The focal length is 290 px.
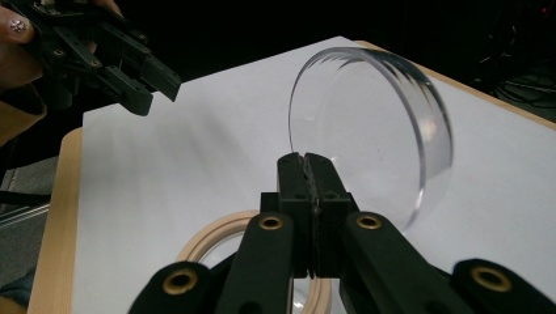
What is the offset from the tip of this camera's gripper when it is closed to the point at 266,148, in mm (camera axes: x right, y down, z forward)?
(-22, -16, 234)

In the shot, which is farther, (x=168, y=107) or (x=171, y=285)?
(x=168, y=107)

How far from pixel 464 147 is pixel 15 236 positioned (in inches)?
61.69

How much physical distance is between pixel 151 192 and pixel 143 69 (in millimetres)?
131

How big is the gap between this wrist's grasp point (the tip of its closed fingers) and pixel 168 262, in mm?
190

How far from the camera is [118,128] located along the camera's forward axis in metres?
0.41

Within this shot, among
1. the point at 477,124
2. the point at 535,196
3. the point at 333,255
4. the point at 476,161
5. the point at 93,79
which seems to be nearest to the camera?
the point at 333,255

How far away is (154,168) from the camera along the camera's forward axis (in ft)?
1.12

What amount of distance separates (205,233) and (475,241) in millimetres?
216

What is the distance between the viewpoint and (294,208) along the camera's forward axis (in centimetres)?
7.7

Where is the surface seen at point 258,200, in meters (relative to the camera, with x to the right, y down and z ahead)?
(-0.019, 0.045, 0.288)

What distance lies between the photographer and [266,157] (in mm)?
335

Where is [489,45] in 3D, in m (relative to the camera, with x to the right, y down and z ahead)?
(0.994, -0.524, 1.324)

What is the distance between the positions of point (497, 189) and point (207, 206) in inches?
11.03

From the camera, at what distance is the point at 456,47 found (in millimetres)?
1266

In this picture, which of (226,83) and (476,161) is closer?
(476,161)

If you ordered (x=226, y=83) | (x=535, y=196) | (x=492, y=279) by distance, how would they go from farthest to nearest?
(x=226, y=83) → (x=535, y=196) → (x=492, y=279)

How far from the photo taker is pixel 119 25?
0.26 m

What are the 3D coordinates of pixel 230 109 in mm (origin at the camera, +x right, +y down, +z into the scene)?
(-70, -70, 420)

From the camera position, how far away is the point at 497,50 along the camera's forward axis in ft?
4.44

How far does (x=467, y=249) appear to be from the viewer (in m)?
0.23

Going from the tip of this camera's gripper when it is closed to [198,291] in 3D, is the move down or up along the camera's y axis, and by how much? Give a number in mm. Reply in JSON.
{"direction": "down", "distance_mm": 18}

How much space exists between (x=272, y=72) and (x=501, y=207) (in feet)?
1.22

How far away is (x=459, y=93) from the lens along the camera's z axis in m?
0.39

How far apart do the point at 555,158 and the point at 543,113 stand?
147.2cm

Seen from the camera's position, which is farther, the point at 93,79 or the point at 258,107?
the point at 258,107

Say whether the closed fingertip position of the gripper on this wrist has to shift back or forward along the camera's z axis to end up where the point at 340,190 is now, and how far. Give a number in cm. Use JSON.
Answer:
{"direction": "back", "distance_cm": 3.1}
